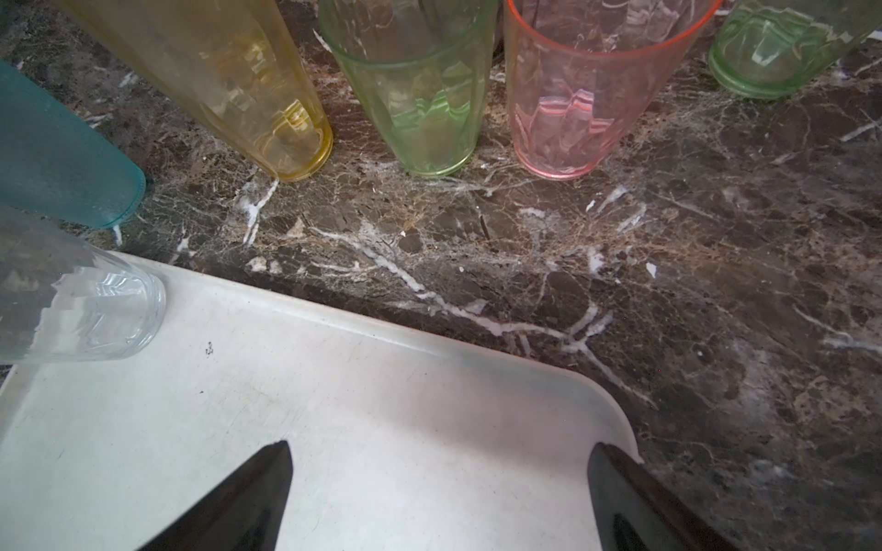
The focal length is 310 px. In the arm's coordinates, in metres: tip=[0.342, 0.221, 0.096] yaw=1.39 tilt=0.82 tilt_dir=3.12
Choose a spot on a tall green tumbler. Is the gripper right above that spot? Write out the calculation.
Tall green tumbler: at (779, 41)
Spot straight below the gripper: (457, 435)
Gap right in the image ≈ 0.187 m
Gap up in the image ≈ 0.192 m
Image right, in the arm's axes = (cos(yaw), sin(yaw)) = (cos(1.39), sin(1.39)) = (0.180, 0.984)
Image up, in the arm's axes = (-sin(yaw), cos(yaw)) = (-0.984, 0.180)
Move = gap right × image right + gap up × image up = 0.187 × (0.180, 0.984) + 0.192 × (-0.984, 0.180) = (-0.155, 0.219) m
Target = tip + move = (0.342, 0.221) + (-0.155, 0.219) = (0.187, 0.440) m
Length of the move = √((-0.155)² + 0.219²) = 0.268 m
Lined up (within 0.02 m)? 0.268 ≥ 0.02, so no
